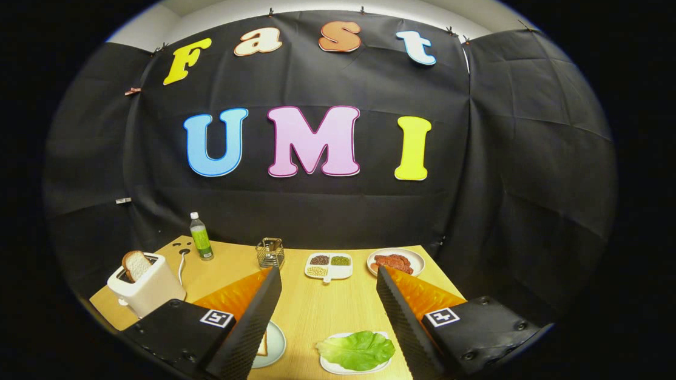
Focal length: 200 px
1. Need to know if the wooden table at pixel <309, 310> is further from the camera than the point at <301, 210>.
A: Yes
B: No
B: No
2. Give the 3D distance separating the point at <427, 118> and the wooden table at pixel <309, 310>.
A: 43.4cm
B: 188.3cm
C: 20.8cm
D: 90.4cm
D: 90.4cm
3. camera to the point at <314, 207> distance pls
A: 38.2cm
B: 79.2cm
B: 79.2cm
